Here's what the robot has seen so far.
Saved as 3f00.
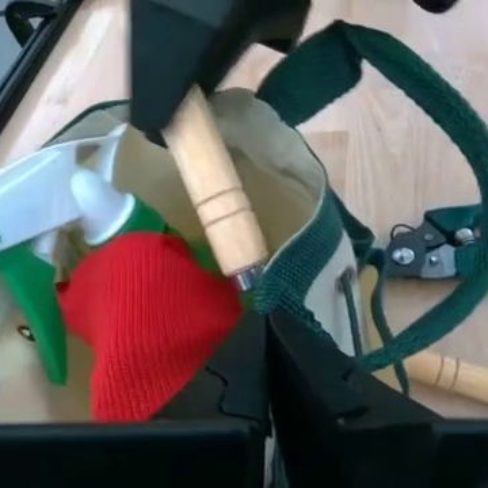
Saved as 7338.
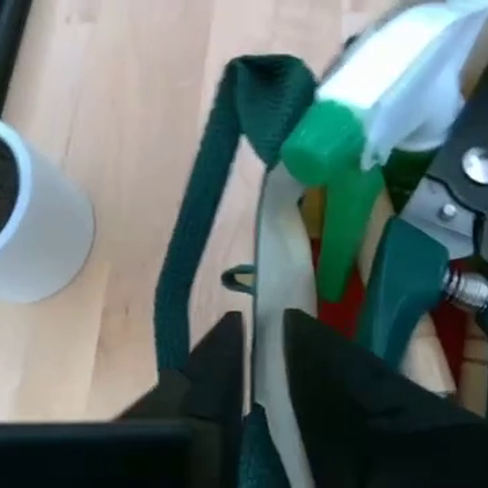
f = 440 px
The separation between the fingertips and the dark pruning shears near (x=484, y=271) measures 6 centimeters.
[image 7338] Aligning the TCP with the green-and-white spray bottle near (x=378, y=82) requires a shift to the right.
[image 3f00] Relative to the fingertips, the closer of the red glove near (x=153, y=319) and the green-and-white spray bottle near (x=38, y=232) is the red glove.
